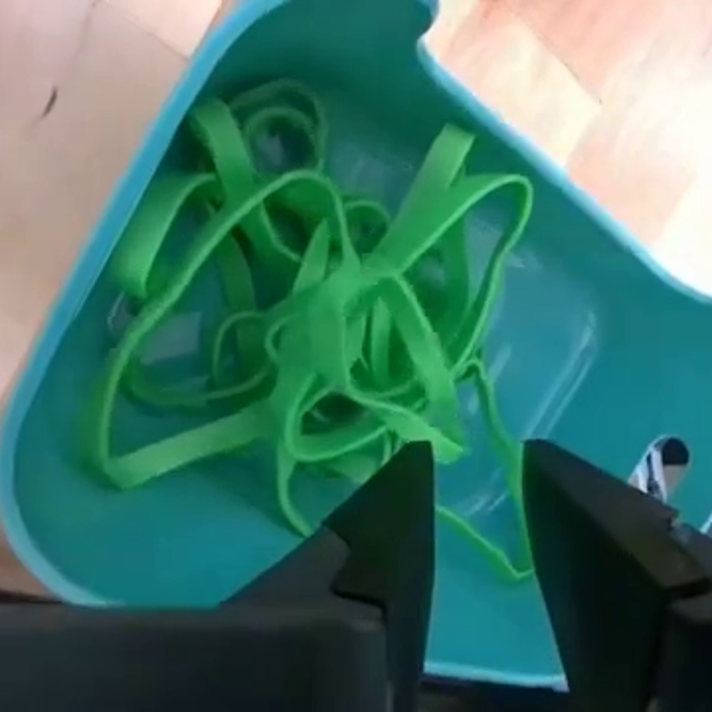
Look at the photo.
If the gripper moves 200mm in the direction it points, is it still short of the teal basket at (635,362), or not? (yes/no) No.
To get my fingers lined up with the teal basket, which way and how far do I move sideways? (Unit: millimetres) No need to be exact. 55mm to the right.
